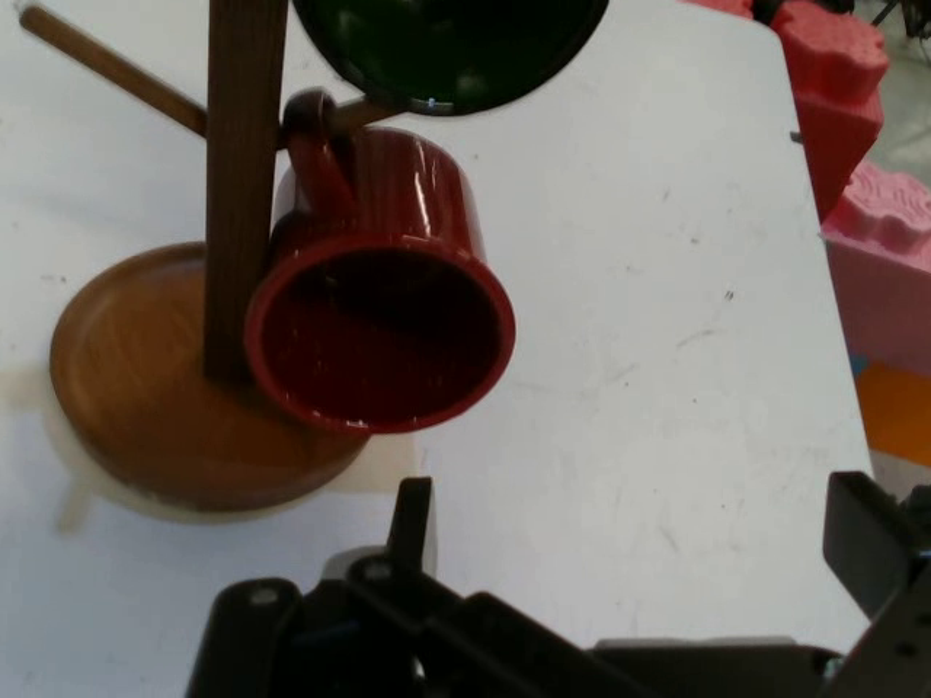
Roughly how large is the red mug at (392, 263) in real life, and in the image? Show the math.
Physical size: about 12.0 cm
Opposite edges: (361, 433), (416, 137)
Size in pixels = sqrt((416 - 361)^2 + (433 - 137)^2) = 301 px
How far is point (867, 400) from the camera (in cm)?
116.5
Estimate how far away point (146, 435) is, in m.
0.354
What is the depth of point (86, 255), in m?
0.443
